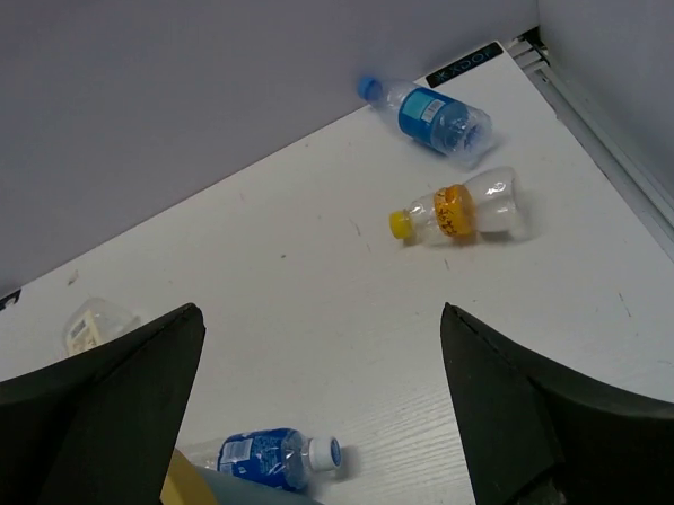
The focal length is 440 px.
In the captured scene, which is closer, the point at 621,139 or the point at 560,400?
the point at 560,400

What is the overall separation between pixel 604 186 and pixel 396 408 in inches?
12.37

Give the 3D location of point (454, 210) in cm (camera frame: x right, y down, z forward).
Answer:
(12.2, -4.4, 46.2)

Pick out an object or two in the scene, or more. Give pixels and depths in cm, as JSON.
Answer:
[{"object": "yellow-capped bottle", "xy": [458, 210], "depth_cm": 46.0}, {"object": "white cap", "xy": [324, 454], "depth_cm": 40.5}]

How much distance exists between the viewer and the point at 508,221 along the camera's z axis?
1.517 ft

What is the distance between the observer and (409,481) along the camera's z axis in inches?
15.55

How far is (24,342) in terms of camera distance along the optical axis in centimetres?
78.2

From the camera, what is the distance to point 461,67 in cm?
64.5

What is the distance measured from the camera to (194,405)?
547 millimetres

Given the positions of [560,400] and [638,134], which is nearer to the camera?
[560,400]

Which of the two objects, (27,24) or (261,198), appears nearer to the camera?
(27,24)

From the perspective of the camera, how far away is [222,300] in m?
0.618

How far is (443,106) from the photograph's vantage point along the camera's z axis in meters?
0.532

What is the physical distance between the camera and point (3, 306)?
2.882 ft

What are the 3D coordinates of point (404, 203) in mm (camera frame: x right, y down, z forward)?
(86, -62, 562)

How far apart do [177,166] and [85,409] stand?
27.52 inches

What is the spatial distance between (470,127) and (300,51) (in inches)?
10.29

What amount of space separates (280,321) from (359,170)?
239 mm
